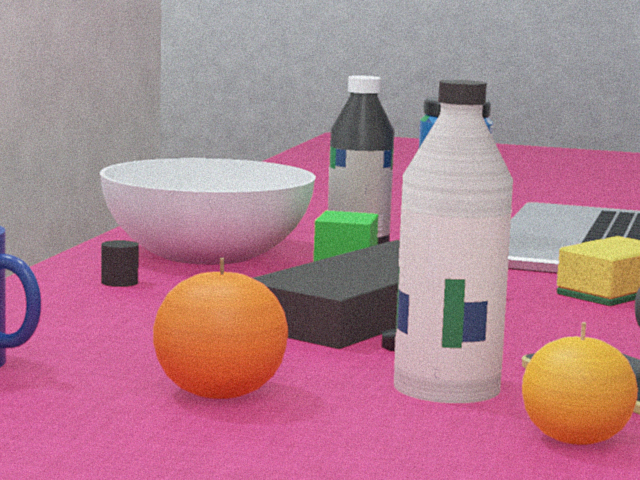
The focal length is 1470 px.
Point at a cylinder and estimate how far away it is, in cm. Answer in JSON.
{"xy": [119, 263], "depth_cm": 120.5}
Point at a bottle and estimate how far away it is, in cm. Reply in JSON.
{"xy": [362, 156], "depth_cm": 135.8}
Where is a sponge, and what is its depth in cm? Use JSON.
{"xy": [600, 271], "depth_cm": 120.1}
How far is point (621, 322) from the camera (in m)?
1.15
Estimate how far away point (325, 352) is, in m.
1.03
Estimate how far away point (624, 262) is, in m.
1.20
